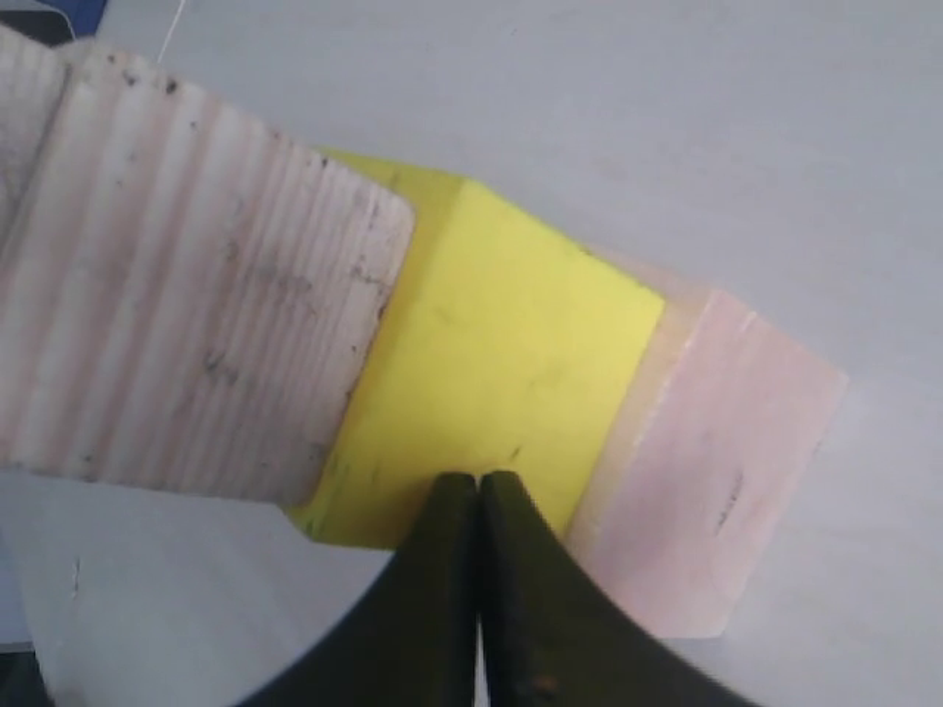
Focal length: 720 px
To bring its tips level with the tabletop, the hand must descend 118 mm.
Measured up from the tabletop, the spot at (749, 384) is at 61 mm.
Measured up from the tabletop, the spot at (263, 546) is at 0 mm.
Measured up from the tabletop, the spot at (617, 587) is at 76 mm.
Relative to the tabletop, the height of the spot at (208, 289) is 170 mm.
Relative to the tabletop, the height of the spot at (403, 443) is 134 mm.
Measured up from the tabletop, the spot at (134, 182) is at 183 mm.
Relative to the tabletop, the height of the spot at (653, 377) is 87 mm.
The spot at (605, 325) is 102 mm above the tabletop.
